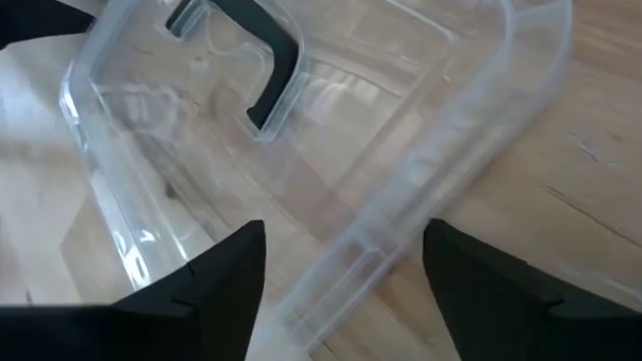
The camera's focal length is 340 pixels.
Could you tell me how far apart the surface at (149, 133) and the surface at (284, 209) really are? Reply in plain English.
Somewhere around 109 millimeters.
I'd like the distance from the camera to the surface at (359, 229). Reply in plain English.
That's 123 millimeters.
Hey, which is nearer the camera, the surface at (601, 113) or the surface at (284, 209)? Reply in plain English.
The surface at (601, 113) is the nearer one.
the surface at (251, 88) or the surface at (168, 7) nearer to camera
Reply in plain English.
That's the surface at (251, 88).
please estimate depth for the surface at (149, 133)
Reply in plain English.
The surface at (149, 133) sits about 198 millimeters away.
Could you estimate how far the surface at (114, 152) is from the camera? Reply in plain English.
I'd say 212 millimeters.
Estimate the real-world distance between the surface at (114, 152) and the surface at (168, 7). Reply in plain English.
It's about 96 millimeters.
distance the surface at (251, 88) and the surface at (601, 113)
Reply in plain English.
That's roughly 130 millimeters.
